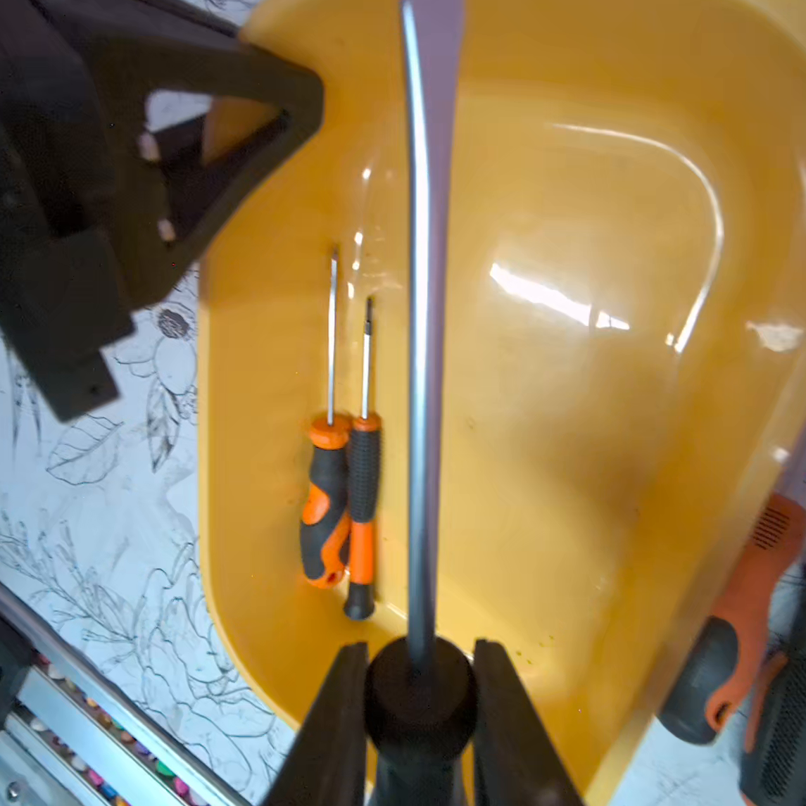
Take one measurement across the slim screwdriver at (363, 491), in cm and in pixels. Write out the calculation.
Real span ≈ 14.6 cm
Edges: (359, 620), (370, 297)
Span in the image = √((370 − 359)² + (620 − 297)²) = 323 px
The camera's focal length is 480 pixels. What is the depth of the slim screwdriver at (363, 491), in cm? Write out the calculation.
Depth = focal length × real span / span in the image = 480 × 14.6 / 323 = 21.7 cm
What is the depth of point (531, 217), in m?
0.167
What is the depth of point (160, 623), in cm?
27.3
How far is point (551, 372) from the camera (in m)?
0.176
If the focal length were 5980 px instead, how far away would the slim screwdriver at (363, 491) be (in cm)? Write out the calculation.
Depth = focal length × real span / span in the image = 5980 × 14.6 / 323 = 270.3 cm
